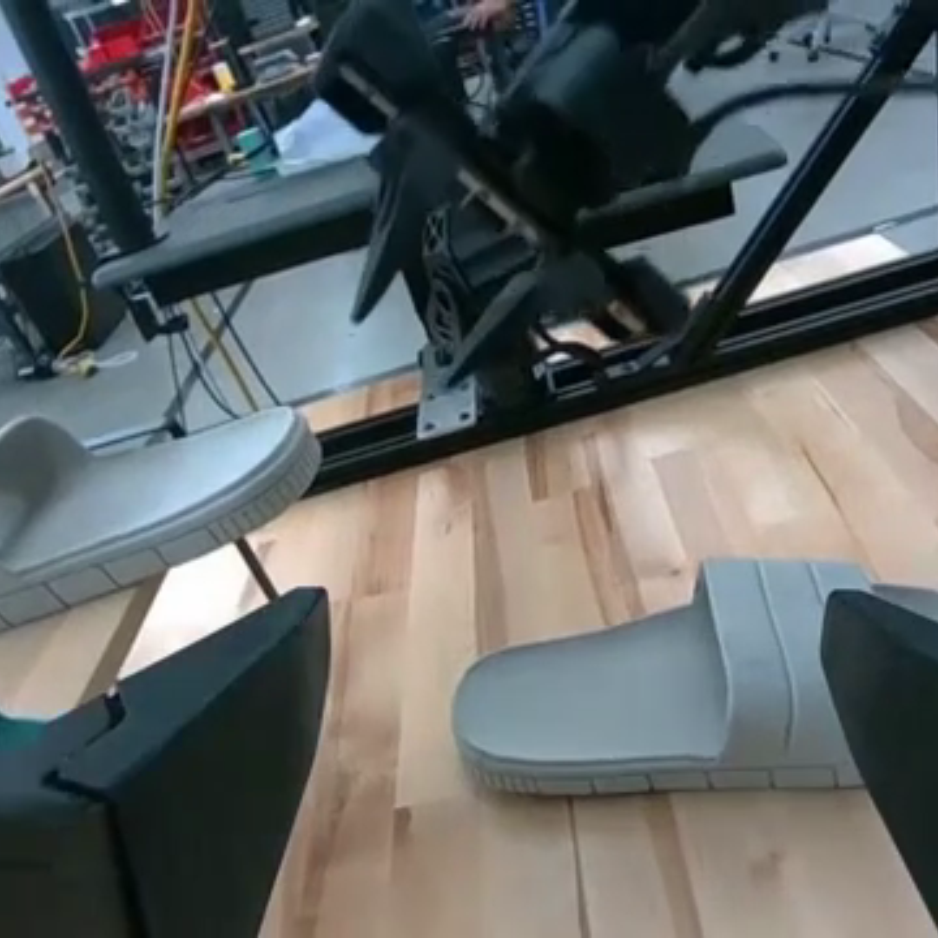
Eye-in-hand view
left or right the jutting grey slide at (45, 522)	left
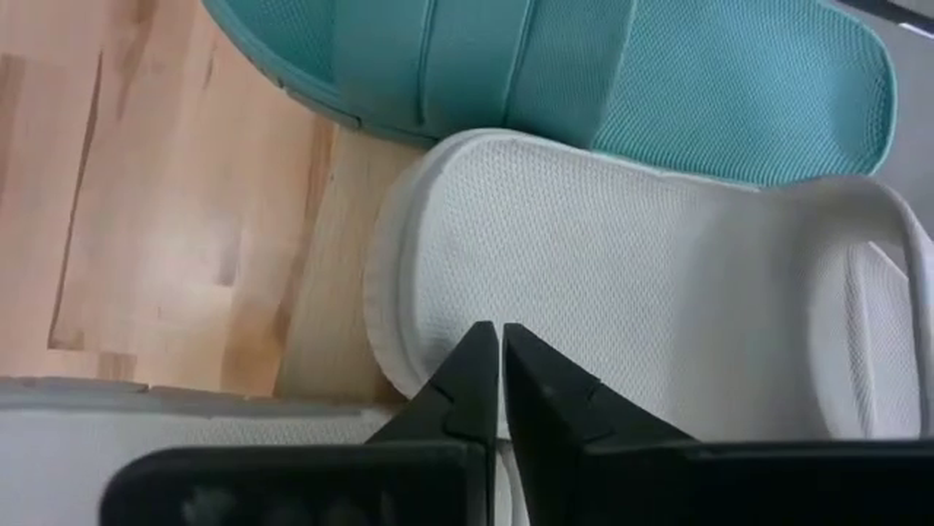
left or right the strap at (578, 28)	right
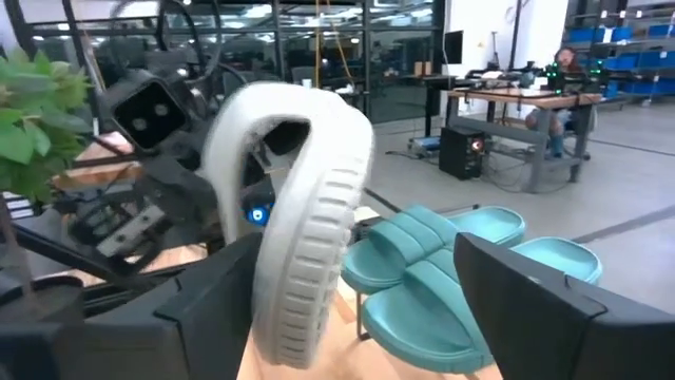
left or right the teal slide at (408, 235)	right
